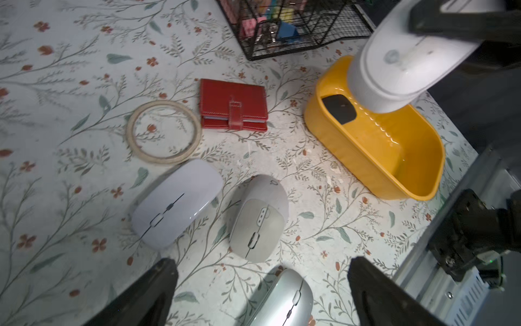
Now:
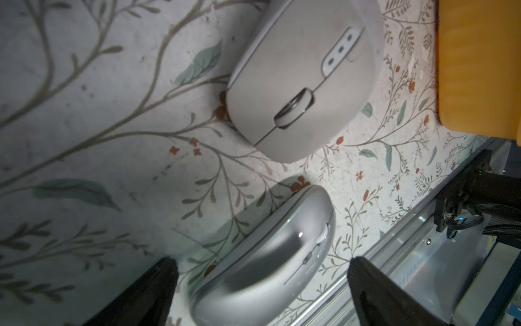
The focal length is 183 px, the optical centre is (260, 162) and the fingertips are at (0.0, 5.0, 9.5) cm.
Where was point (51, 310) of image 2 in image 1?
out of view
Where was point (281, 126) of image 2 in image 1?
[251, 247]
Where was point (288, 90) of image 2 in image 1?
[249, 235]
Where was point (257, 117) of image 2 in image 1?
[242, 247]
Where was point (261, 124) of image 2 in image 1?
[244, 249]
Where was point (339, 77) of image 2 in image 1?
[265, 224]
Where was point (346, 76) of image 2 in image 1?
[268, 221]
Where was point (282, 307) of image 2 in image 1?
out of view
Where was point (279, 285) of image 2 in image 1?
out of view
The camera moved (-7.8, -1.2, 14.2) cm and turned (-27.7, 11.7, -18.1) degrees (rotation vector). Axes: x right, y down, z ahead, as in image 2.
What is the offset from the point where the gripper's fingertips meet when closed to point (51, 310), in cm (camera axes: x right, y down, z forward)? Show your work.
Same point in image 1: out of view, so can't triangulate
Depth ~ 7.5 cm
Right of the camera ~ -8.6 cm
Down from the camera ~ 5.7 cm
Offset = (right, down, depth) - fingertips = (-8.6, 5.7, 7.5) - (0.0, 5.0, 9.5) = (-8.6, 0.7, -2.0) cm
Would the fingertips close on that exact spot? no
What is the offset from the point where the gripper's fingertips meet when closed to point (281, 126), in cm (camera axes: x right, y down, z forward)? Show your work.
Same point in image 1: (251, 247)
Lens distortion: small
With the camera's turn undone = (251, 247) rotated by (27.7, -11.7, 18.1) degrees = (204, 143)
Parallax in x = 204 - 281 = -77 px
Pixels from centre = 204 - 260 = -56 px
Depth = (focal length * move right - pixels from centre * move ahead) / parallax = (183 * (-7.8) - (-56) * 14.2) / (-77) = (-1427.4 - (-795.2)) / (-77) = -632.2 / (-77) = 8.2 cm
Right of the camera = (x - centre x) * depth / focal length = (281 - 260) * 8.2 / 183 = 0.9 cm
Down from the camera = (y - centre y) * depth / focal length = (126 - 162) * 8.2 / 183 = -1.6 cm
Offset = (right, down, depth) - fingertips = (0.9, -1.6, 8.2) - (0.0, 5.0, 9.5) = (0.9, -6.6, -1.3) cm
Would the fingertips close on that exact spot? no
